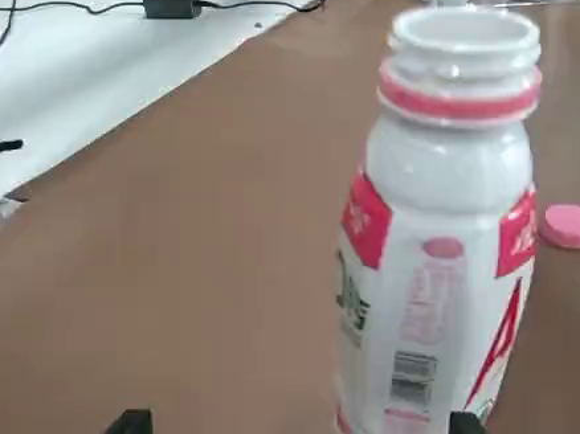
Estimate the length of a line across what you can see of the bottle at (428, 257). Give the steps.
Real size ≈ 6.1 cm
Endpoints: (338, 255), (534, 261)
Apparent size = √((534 - 338)² + (261 - 255)²) = 196 px
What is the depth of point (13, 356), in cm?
29.4
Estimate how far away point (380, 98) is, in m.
0.137
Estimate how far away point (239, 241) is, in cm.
37.2
